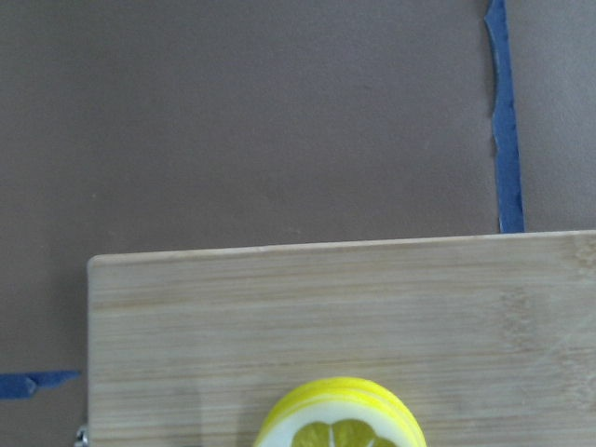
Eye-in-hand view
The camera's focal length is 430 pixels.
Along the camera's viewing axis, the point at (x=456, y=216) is 18 centimetres out.
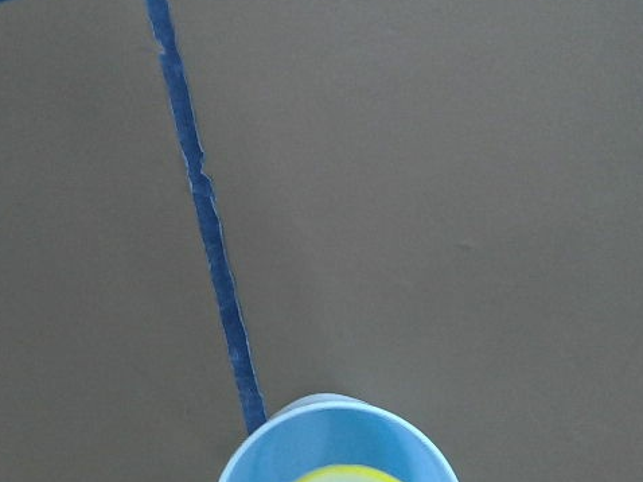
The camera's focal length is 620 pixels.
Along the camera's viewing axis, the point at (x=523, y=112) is 28 centimetres out.
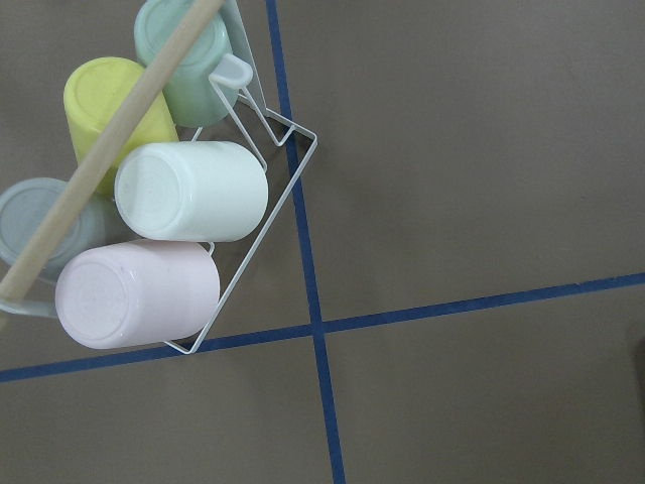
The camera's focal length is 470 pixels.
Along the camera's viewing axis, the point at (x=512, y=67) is 46 centimetres out.
